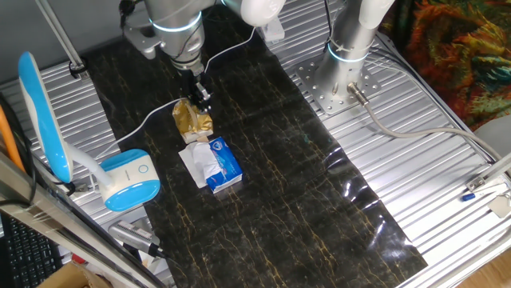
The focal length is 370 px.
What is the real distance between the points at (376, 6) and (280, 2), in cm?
36.4
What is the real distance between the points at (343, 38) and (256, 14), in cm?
47.2
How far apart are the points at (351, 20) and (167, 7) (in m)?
0.533
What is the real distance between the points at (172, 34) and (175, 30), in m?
0.012
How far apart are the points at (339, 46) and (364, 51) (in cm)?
7.5
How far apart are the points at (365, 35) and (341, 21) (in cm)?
7.6
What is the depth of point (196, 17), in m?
0.696
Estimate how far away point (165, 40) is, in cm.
71.9
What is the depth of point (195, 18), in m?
0.695
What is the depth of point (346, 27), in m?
1.000
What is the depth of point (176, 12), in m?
0.655
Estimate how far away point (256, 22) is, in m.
0.651
